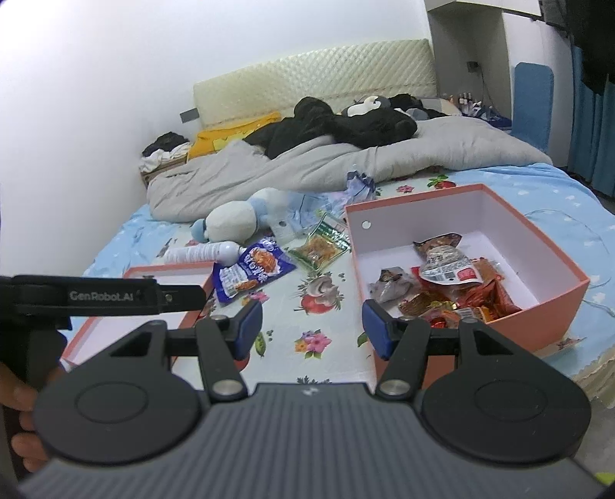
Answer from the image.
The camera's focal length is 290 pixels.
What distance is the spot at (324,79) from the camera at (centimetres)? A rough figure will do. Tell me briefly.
The camera is separated from the spot at (324,79) by 183 centimetres.
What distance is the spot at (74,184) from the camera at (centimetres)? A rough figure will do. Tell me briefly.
The camera is separated from the spot at (74,184) by 120 centimetres.
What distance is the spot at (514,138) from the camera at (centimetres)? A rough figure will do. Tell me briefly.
The camera is separated from the spot at (514,138) by 87 centimetres.
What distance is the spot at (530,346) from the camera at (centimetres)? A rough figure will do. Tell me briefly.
The camera is separated from the spot at (530,346) by 28 centimetres.
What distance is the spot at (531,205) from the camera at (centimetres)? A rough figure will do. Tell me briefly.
The camera is separated from the spot at (531,205) by 60 centimetres.
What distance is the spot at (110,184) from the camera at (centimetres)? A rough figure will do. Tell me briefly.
The camera is separated from the spot at (110,184) by 152 centimetres.
